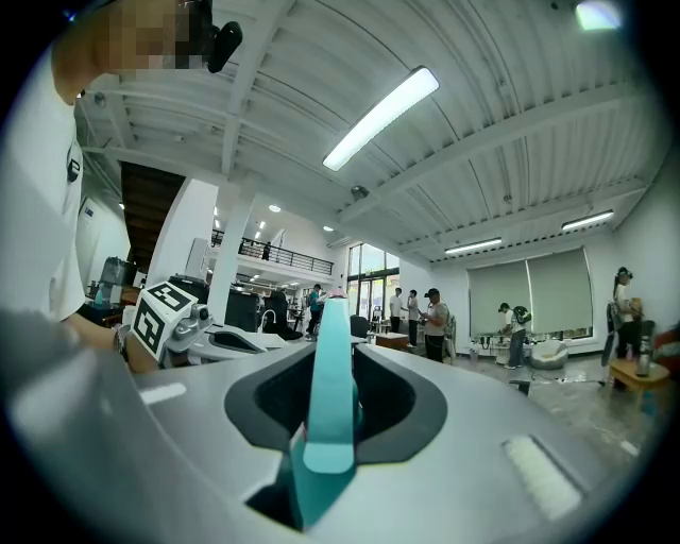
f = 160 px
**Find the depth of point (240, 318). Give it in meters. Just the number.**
2.108

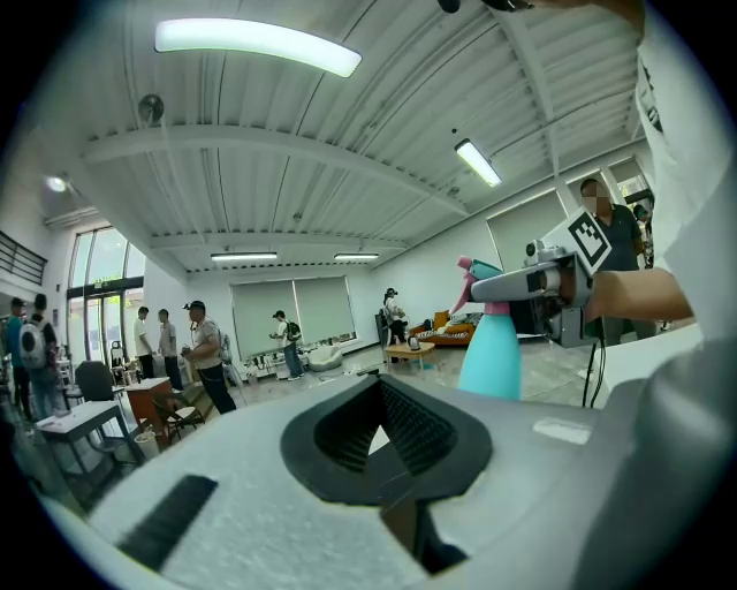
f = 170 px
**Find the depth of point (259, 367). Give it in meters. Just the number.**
3.871

